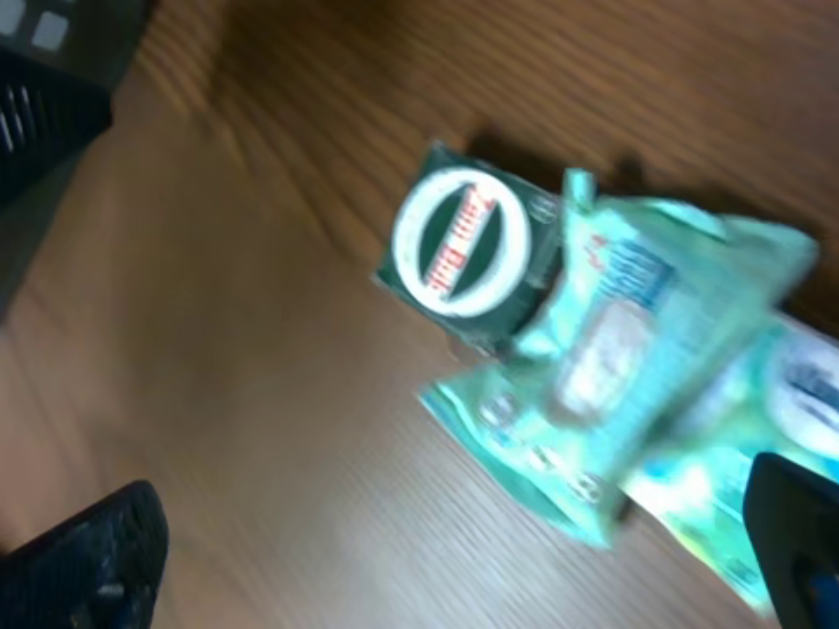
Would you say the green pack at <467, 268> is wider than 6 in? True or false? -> false
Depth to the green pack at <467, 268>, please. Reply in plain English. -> The image puts the green pack at <467, 268> at a depth of 8.5 in.
